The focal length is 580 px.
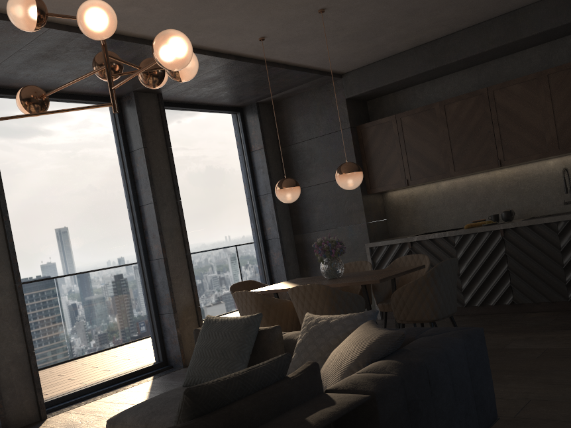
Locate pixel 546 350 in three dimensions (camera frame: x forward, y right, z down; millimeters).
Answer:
(4431, 2033, 1057)

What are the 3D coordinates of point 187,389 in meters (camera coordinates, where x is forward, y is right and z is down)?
(1.91, -0.32, 0.58)

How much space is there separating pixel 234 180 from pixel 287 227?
0.96m

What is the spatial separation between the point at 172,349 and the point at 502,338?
342 cm

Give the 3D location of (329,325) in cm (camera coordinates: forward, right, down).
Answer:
(326, 25, 63)

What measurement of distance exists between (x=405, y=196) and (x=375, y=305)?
1.43 metres

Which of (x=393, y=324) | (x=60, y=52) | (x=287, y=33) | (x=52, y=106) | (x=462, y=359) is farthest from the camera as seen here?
(x=393, y=324)

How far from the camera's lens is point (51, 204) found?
5766 millimetres

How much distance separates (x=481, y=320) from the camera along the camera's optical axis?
6.00m

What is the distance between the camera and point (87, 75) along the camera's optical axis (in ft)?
11.2

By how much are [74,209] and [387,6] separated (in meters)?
3.56

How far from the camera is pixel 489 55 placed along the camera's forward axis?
20.8ft

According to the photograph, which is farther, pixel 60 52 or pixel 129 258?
pixel 129 258

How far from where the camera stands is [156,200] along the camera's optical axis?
6342mm

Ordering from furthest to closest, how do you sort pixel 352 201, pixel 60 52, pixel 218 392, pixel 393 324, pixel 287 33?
pixel 352 201
pixel 393 324
pixel 287 33
pixel 60 52
pixel 218 392

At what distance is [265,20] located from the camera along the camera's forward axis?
16.8 feet

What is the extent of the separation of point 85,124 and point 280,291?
2.80 meters

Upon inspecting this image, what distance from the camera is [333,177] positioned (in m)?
7.51

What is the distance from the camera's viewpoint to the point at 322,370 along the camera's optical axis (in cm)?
296

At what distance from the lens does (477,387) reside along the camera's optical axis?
2840mm

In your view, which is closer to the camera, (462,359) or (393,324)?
(462,359)

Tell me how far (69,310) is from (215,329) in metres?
2.61
